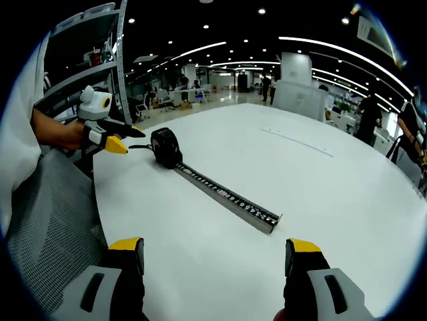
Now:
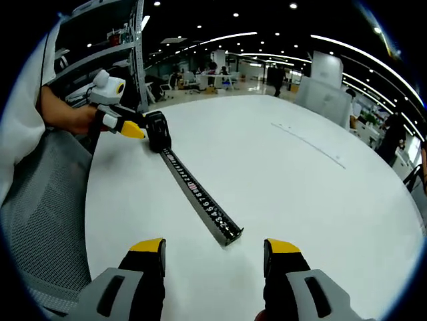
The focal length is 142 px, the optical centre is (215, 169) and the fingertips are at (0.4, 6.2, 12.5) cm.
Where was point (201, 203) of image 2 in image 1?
[238, 205]
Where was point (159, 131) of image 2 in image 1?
[171, 147]
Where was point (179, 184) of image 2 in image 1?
[208, 194]
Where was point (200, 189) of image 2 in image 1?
[231, 194]
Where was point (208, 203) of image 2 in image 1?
[244, 204]
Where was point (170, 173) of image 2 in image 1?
[193, 186]
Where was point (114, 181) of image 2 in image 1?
[127, 201]
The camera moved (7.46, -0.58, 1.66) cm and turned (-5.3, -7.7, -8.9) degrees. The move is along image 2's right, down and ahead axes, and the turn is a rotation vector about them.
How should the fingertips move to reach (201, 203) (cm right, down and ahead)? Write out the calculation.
In image 1: (238, 205)
Lens distortion: small
Corrected for the turn = (238, 205) rotated by (5.3, 7.7, 8.9) degrees = (252, 197)
Disparity in x = 252 - 201 = 51 px
Pixels from centre = 252 - 215 = 37 px
Depth = (focal length * move right - pixels from centre * move ahead) / disparity = (142 * 7.46 - 37 * 1.66) / 51 = (1059.32 - 61.42) / 51 = 997.9 / 51 = 19.6 cm
Right of the camera ~ -2.0 cm
Down from the camera ~ 4.9 cm
From the fingertips = (right, down, depth) - fingertips = (-2.0, 4.9, 19.6) - (0.4, 6.2, 12.5) = (-2.4, -1.3, 7.1) cm
Between the fingers? no
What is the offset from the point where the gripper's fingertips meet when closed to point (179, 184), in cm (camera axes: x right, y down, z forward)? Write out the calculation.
In image 1: (208, 194)
Lens distortion: small
Corrected for the turn = (208, 194) rotated by (5.3, 7.7, 8.9) degrees = (224, 181)
Disparity in x = 224 - 179 = 45 px
Pixels from centre = 224 - 215 = 9 px
Depth = (focal length * move right - pixels from centre * move ahead) / disparity = (142 * 7.46 - 9 * 1.66) / 45 = (1059.32 - 14.94) / 45 = 1044.38 / 45 = 23.2 cm
Right of the camera ~ -6.1 cm
Down from the camera ~ 2.6 cm
From the fingertips = (right, down, depth) - fingertips = (-6.1, 2.6, 23.2) - (0.4, 6.2, 12.5) = (-6.5, -3.6, 10.7) cm
Between the fingers? no
